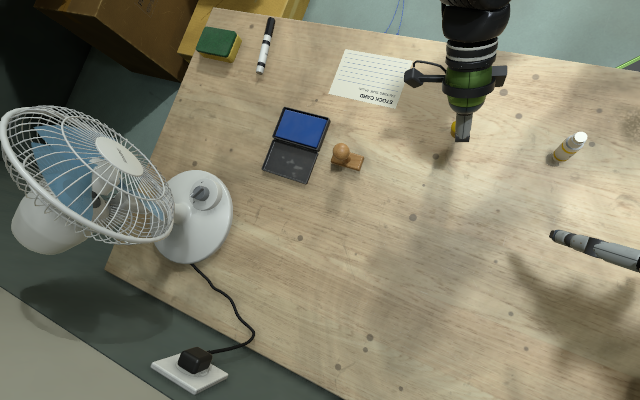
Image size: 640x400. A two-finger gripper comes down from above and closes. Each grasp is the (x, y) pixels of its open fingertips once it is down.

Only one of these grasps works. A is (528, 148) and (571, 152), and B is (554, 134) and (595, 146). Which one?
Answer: B

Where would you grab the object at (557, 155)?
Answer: [[559, 135], [585, 154]]

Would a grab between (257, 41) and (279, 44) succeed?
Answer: Yes

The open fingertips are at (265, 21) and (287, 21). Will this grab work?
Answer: No

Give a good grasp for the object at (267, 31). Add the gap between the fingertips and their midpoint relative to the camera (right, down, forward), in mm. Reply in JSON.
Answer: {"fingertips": [[257, 47], [277, 43]], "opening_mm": 51, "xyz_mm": [-121, -356, 827]}

